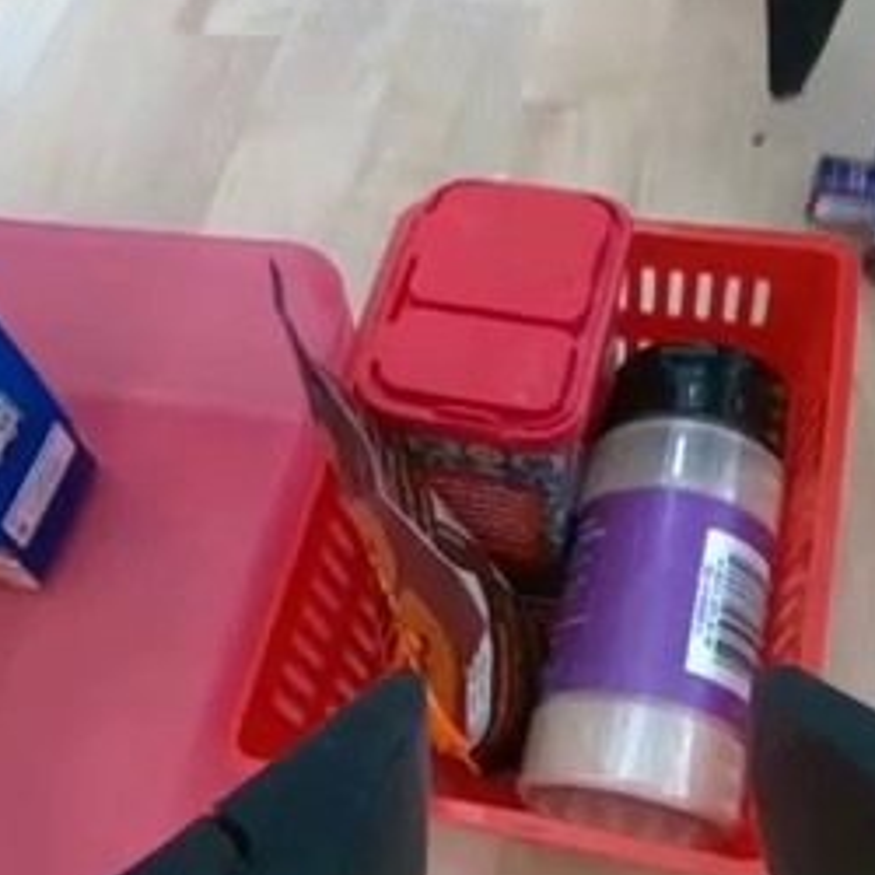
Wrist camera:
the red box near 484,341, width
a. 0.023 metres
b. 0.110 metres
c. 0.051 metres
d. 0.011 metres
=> c
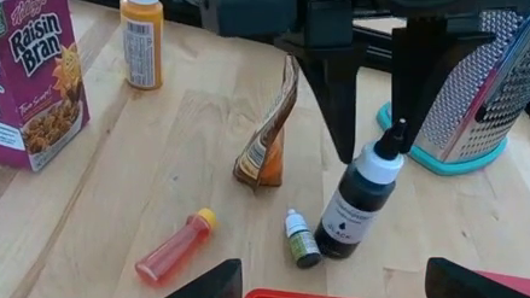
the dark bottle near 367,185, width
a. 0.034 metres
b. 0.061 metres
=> a
